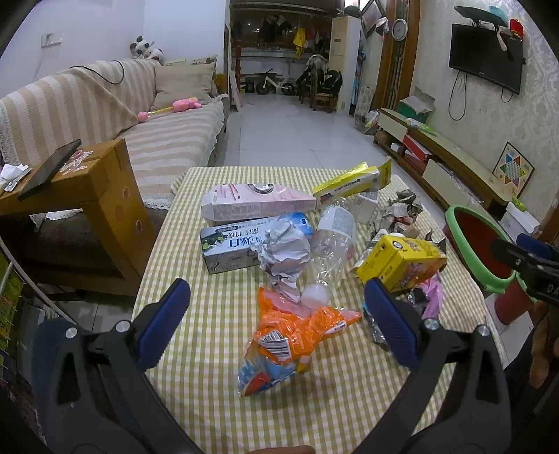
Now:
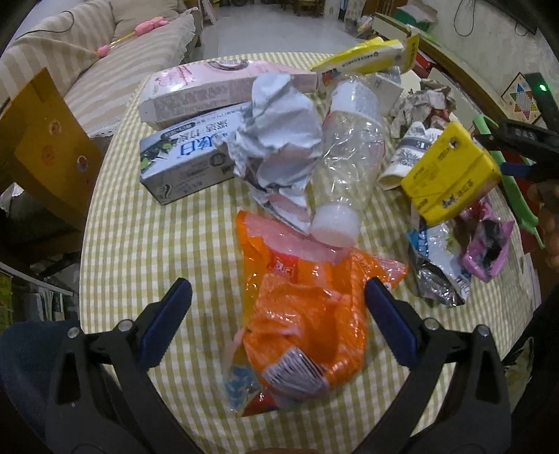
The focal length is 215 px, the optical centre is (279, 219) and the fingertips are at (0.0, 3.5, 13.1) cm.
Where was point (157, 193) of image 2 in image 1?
[210, 266]
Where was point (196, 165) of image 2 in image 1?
[238, 254]
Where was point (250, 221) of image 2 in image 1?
[266, 293]
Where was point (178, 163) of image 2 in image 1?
[228, 251]
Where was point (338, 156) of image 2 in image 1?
[322, 256]
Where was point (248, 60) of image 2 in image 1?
[272, 184]
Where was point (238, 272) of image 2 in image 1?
[256, 319]
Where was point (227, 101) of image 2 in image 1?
[259, 215]
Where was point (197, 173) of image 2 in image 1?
[238, 259]
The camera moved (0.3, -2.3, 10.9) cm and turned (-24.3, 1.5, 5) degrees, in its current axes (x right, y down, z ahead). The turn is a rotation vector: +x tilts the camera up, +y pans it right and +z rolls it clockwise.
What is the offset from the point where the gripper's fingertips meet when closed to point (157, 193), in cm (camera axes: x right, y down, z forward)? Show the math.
In image 1: (210, 266)
Lens distortion: too large to triangulate
Depth ≈ 15.0 cm
Right of the camera ≈ -9.7 cm
Down from the camera ≈ -2.1 cm
From the fingertips = (right, down, depth) − fingertips = (-9.7, -2.1, 15.0) − (0.0, 3.5, 13.1) = (-9.7, -5.6, 1.9) cm
Between the fingers? no
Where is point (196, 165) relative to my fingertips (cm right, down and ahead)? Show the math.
In image 1: (238, 254)
Lens distortion: too large to triangulate
Depth ≈ 14.8 cm
Right of the camera ≈ -6.2 cm
Down from the camera ≈ -4.0 cm
From the fingertips = (right, down, depth) − fingertips = (-6.2, -4.0, 14.8) − (0.0, 3.5, 13.1) = (-6.2, -7.5, 1.7) cm
Between the fingers? no
